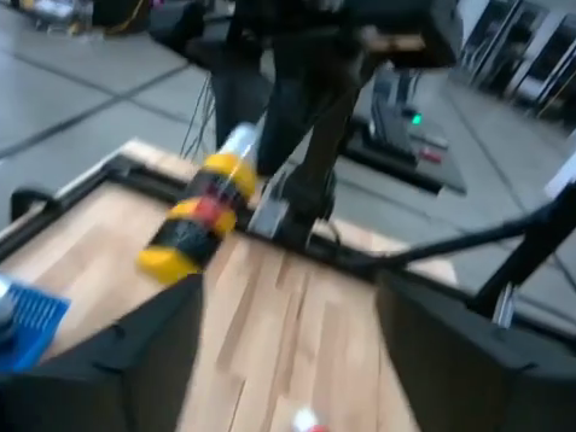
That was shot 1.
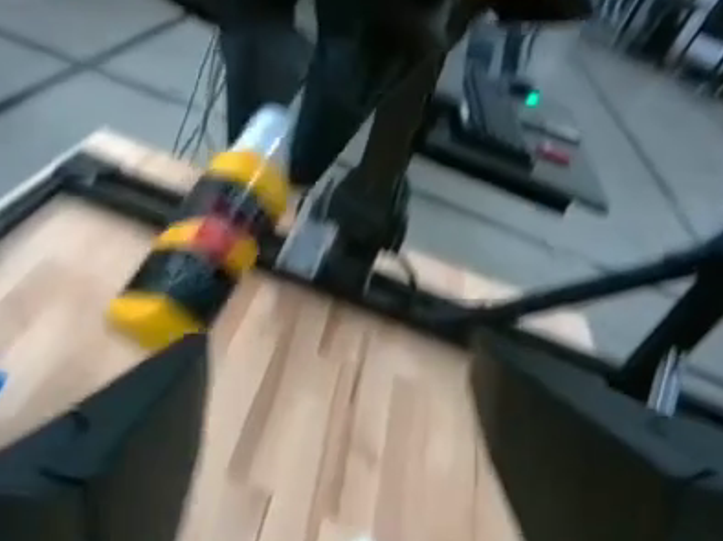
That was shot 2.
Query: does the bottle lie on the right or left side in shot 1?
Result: left
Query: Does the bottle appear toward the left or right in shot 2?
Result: left
